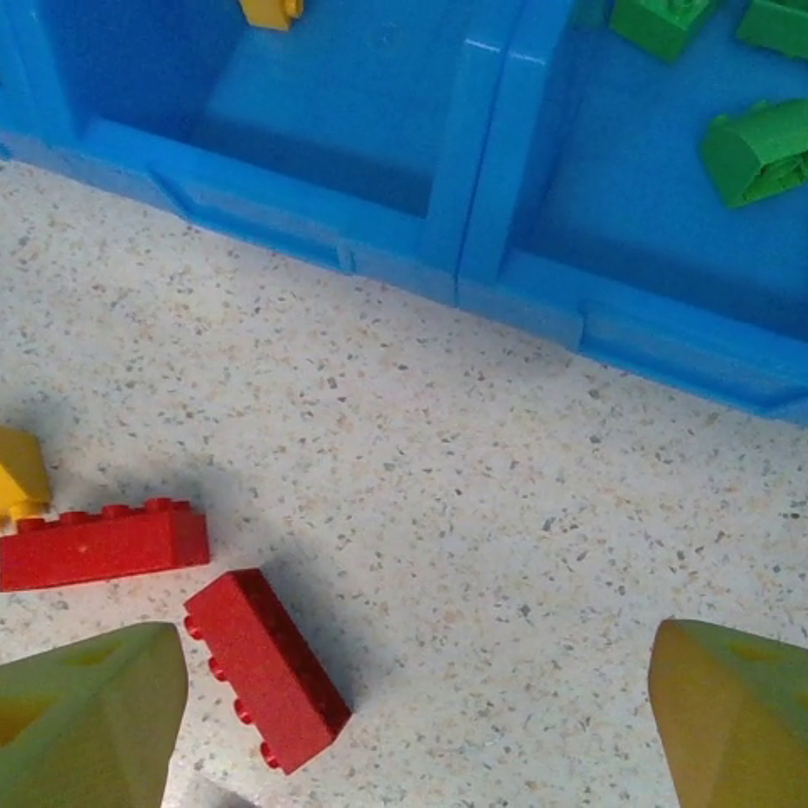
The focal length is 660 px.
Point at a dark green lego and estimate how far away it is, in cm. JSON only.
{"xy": [761, 152], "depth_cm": 22.5}
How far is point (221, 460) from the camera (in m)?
0.26
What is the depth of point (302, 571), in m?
0.25
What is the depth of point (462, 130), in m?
0.17
